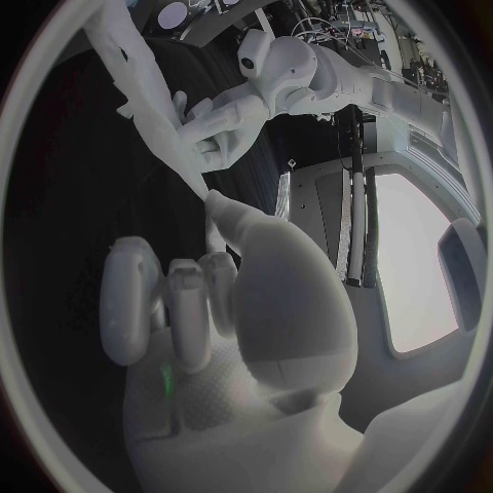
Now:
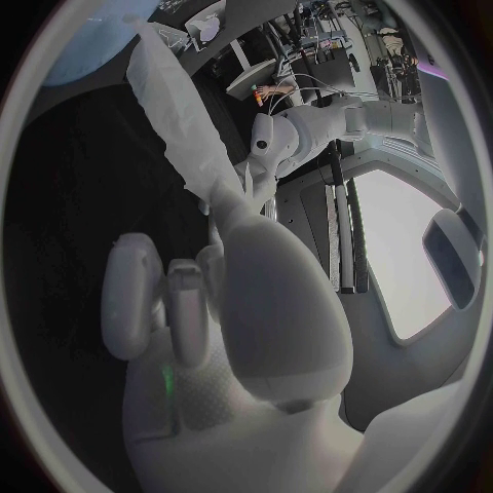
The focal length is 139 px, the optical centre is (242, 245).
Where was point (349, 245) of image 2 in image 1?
[361, 236]
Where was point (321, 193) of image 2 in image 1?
[339, 183]
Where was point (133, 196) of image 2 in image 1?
[143, 153]
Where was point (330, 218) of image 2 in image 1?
[344, 206]
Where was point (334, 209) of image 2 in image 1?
[349, 196]
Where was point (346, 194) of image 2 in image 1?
[364, 183]
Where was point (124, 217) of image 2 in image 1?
[133, 172]
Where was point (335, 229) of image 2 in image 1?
[348, 218]
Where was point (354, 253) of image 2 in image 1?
[366, 245]
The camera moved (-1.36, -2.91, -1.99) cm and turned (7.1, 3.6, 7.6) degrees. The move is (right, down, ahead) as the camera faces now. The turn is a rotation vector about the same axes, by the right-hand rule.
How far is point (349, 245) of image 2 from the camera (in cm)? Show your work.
Match in image 1: (361, 236)
Lens distortion: too large to triangulate
Depth by eye ≈ 40.9 cm
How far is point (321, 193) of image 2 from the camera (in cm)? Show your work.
Match in image 1: (339, 183)
Lens distortion: too large to triangulate
Depth by eye ≈ 187.0 cm
